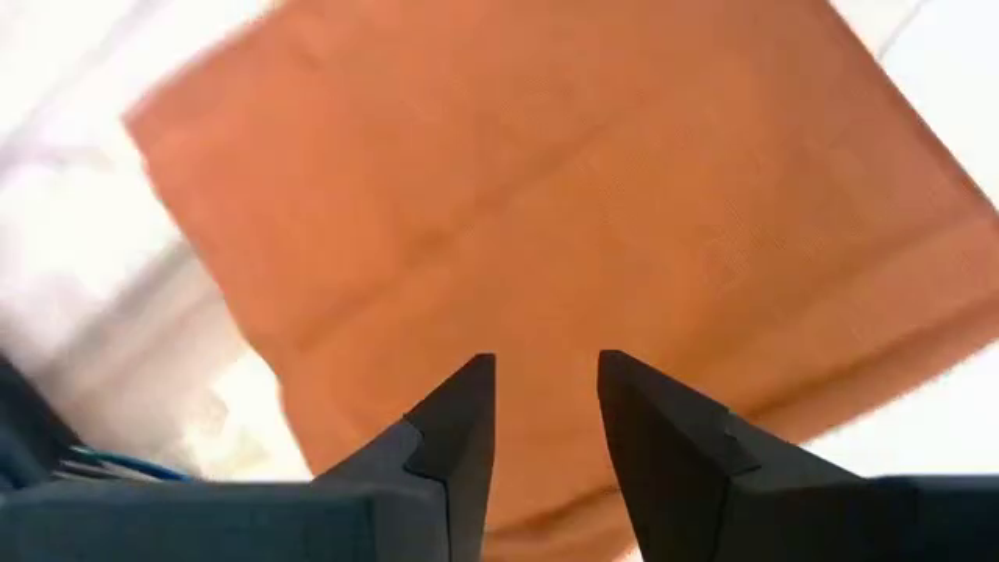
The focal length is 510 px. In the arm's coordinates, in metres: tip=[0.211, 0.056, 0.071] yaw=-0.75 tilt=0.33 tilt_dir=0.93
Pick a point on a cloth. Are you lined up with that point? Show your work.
Cloth: at (539, 180)
Spot straight below the gripper: (540, 333)
Offset right in the picture ≈ 0.000 m
Offset up in the picture ≈ 0.057 m
Picture right, in the arm's axes = (cos(yaw), sin(yaw)) = (cos(-0.75), sin(-0.75)) = (0.732, -0.682)
Picture up, in the arm's axes = (-sin(yaw), cos(yaw)) = (0.682, 0.732)
Move = offset right × picture right + offset up × picture up = 0.000 × (0.732, -0.682) + 0.057 × (0.682, 0.732) = (0.039, 0.042) m
Target = tip + move = (0.211, 0.056) + (0.039, 0.042) = (0.250, 0.098) m
Length of the move = √(0.039² + 0.042²) = 0.057 m
Lined up (within 0.02 m)? 0.057 ≥ 0.02, so no
